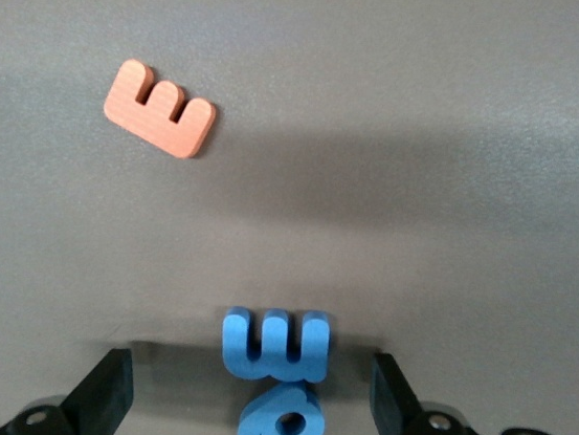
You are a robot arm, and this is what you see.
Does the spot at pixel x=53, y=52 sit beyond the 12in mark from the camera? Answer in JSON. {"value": false}
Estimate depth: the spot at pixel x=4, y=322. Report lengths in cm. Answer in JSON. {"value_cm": 14.7}
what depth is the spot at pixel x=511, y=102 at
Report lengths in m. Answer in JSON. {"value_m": 0.131}
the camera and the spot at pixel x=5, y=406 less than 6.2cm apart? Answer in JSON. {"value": false}
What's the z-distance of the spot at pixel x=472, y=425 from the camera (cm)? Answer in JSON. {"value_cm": 15.3}
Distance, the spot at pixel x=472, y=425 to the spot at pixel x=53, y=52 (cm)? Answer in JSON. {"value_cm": 19.8}
